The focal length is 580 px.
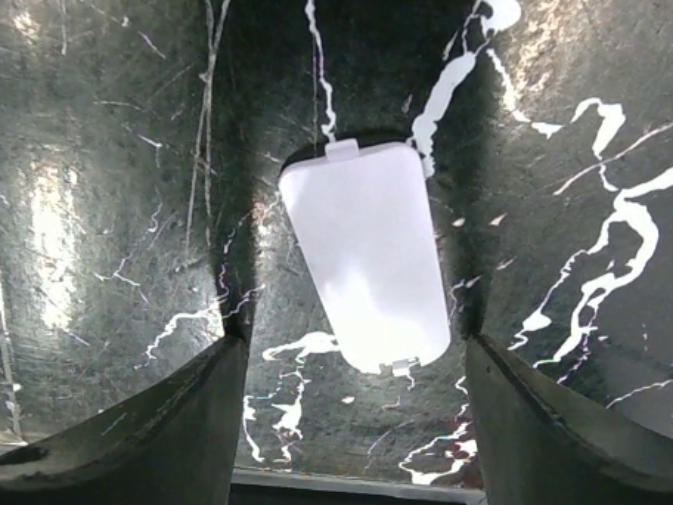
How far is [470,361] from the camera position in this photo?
0.139 metres

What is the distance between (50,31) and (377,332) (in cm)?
9.5

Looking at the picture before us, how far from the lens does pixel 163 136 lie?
0.106 m

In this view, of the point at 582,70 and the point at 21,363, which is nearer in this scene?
the point at 582,70

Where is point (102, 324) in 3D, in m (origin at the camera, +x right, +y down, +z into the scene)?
(-0.057, 0.018, 0.144)

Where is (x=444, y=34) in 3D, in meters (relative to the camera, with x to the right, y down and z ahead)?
(0.017, -0.035, 0.093)

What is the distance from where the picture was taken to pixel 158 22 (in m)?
0.091

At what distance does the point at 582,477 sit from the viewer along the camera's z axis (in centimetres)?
6.9

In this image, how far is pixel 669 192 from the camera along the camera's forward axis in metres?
0.116

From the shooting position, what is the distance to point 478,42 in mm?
93

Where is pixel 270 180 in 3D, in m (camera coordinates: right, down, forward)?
(-0.013, -0.014, 0.113)

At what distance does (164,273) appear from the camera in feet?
0.431

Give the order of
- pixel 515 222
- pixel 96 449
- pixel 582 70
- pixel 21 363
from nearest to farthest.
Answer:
pixel 96 449, pixel 582 70, pixel 515 222, pixel 21 363

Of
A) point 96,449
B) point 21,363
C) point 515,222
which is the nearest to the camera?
point 96,449

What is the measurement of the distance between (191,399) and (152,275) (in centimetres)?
4.1

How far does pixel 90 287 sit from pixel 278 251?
0.146ft

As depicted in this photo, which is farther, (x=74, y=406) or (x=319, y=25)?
(x=74, y=406)

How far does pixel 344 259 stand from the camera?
12.5 centimetres

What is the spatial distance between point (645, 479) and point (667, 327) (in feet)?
0.363

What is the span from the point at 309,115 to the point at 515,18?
0.123 ft

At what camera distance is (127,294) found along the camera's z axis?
0.136 meters

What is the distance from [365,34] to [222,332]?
0.084 metres
